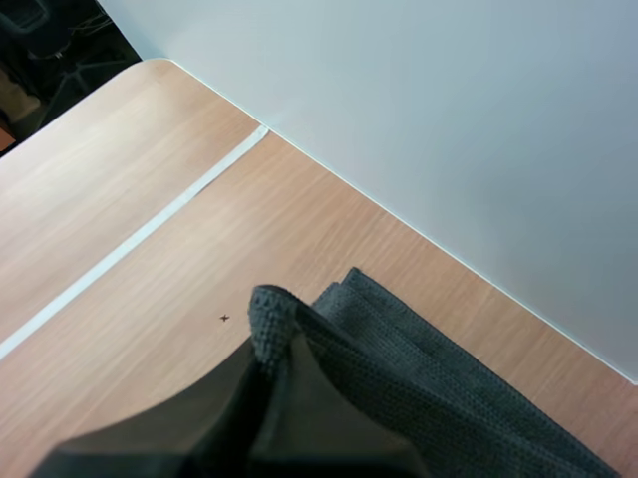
Give the depth of the spot at <590, 413> relative to the camera. Measure in inches.

~6.5 inches

At what distance from the camera does the spot at <77, 194> appear? Measure in inches.

~12.9 inches

What's the range from the camera to the spot at <332, 136>? Measure in inches.

~8.7 inches

Can you tell how far the spot at <87, 118> is from the camera? Measure in inches.

~15.2 inches

